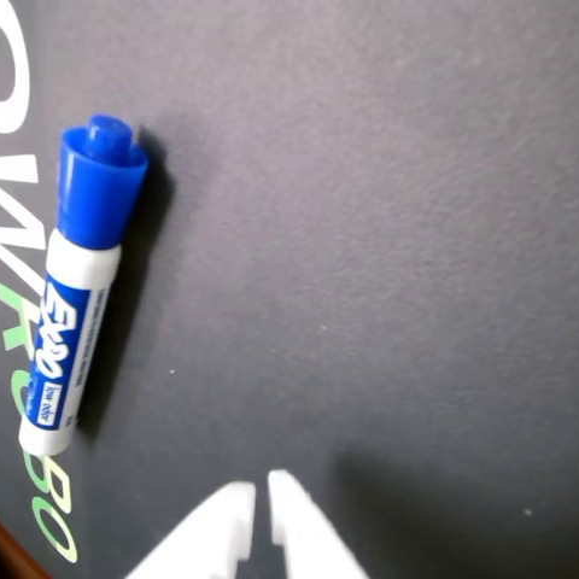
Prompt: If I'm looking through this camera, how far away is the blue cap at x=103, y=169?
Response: Its depth is about 8.7 cm.

